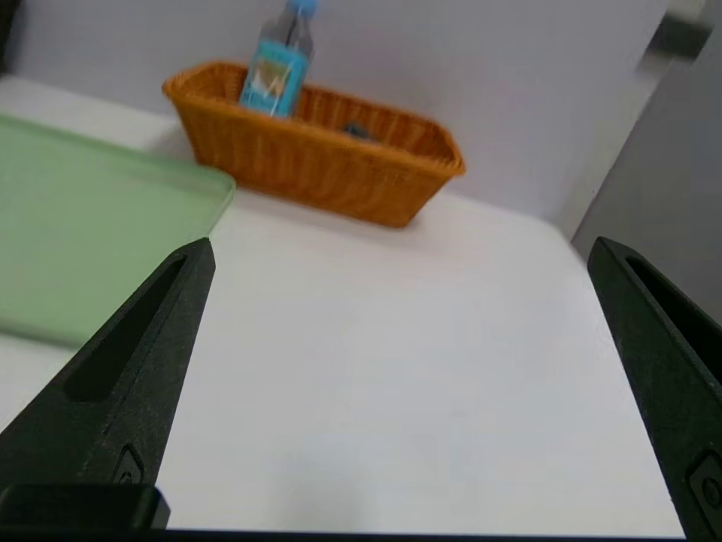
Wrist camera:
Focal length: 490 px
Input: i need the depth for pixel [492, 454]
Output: 0.280 metres
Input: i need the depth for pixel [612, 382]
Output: 0.378 metres
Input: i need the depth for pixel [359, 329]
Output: 0.347 metres
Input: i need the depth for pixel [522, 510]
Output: 0.253 metres
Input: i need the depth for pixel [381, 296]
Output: 0.393 metres
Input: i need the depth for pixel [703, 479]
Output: 0.074 metres
